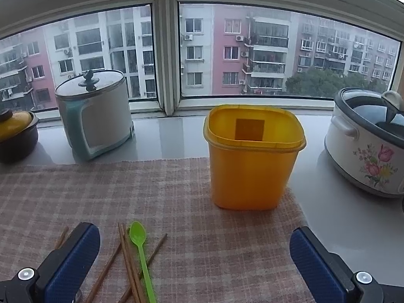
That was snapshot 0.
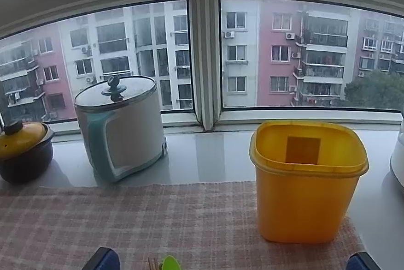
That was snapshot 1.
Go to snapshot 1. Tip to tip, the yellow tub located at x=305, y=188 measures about 174 mm.
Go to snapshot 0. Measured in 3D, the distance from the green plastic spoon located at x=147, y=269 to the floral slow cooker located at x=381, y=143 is 432 mm.
